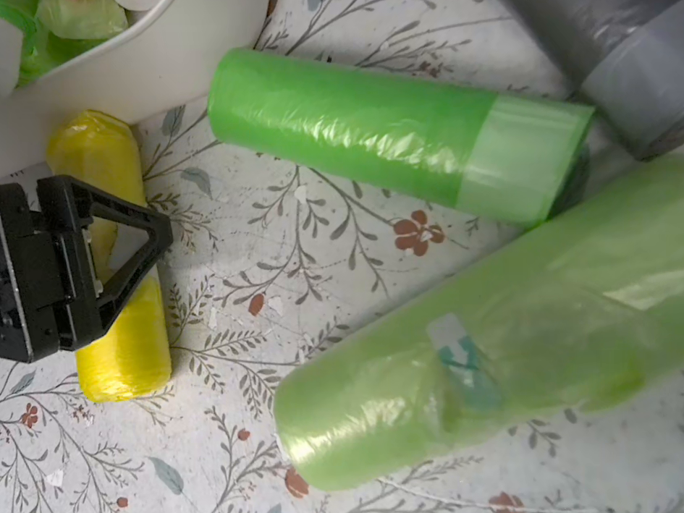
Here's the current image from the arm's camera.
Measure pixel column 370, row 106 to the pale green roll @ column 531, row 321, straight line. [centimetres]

9.4

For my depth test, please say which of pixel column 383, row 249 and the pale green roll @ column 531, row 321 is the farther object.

pixel column 383, row 249

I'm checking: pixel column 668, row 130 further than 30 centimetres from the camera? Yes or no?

no

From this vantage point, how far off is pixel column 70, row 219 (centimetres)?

17.1

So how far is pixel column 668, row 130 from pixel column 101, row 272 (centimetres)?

20.6

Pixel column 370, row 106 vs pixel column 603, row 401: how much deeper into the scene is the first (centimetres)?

4.2

